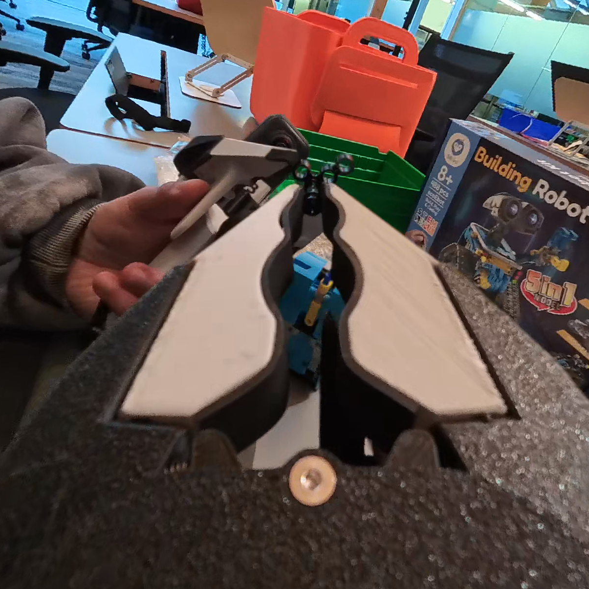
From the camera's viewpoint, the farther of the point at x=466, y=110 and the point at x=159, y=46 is the point at x=159, y=46.
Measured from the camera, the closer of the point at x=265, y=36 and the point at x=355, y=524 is the point at x=355, y=524.
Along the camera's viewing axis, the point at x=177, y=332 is 81 millimetres out.
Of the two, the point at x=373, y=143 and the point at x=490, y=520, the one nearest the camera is the point at x=490, y=520.
